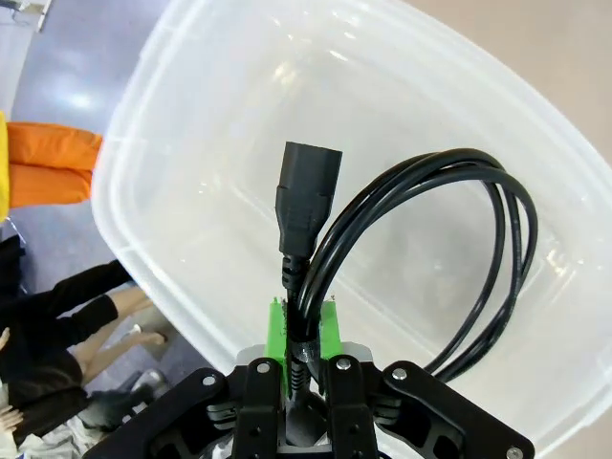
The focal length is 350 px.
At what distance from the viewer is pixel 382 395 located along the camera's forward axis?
97 mm

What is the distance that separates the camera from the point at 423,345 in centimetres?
26.0

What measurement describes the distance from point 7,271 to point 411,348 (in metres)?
2.971

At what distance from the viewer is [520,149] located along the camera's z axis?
0.587 feet

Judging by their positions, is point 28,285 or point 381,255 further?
point 28,285

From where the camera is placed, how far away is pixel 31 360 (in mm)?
867

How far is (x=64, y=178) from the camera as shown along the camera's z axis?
3.371ft

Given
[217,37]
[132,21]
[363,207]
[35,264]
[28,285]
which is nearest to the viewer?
[363,207]

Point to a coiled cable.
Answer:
(430,220)

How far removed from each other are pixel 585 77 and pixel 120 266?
154.8cm

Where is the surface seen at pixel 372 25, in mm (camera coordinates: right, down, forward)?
(48, -151, 213)

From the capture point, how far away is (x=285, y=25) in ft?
0.742

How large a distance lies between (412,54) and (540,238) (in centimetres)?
16.0

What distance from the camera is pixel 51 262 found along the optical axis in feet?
6.529

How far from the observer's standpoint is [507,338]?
0.237m

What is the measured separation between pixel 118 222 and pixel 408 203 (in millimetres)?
208

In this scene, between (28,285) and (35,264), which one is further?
(28,285)

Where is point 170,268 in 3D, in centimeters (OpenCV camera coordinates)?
(-9.0, 2.1, 22.2)
